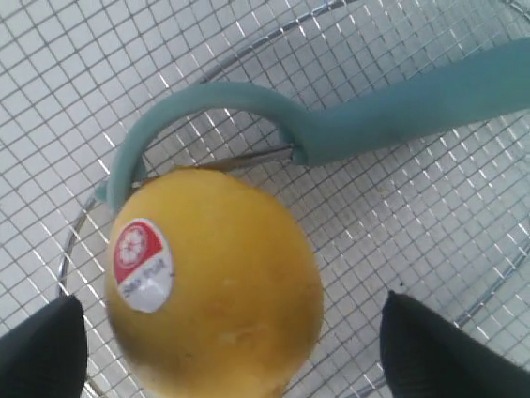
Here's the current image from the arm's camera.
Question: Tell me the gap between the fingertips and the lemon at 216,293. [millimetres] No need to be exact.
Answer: 24

